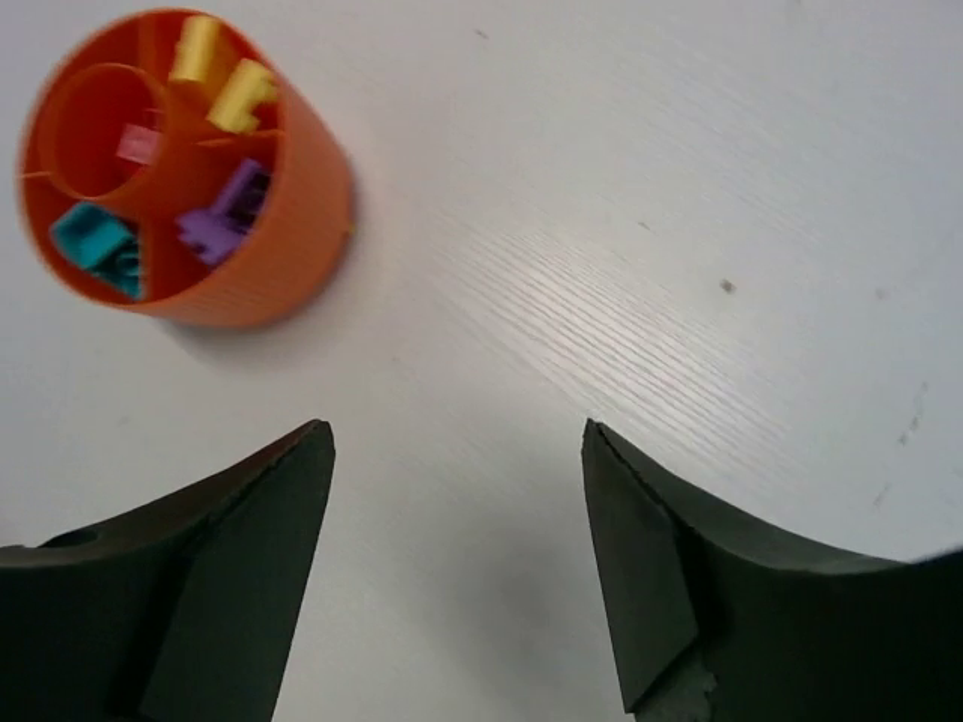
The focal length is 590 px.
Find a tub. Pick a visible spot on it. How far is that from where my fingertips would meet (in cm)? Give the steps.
Where the fingertips would meet: at (456, 435), depth ≈ 14.9 cm
Tub: at (182, 164), depth ≈ 25.9 cm
Forward = object depth - fingertip depth = 25.9 - 14.9 = 11.0 cm
Right of the fingertips ≈ -12.6 cm
Down from the fingertips ≈ -10.8 cm
Distance = sqrt(forward^2 + right^2 + down^2) = sqrt(11.0^2 + (-12.6)^2 + (-10.8)^2) = 19.9 cm
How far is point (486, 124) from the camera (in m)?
0.352
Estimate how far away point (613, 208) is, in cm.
33.2
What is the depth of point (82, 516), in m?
0.382
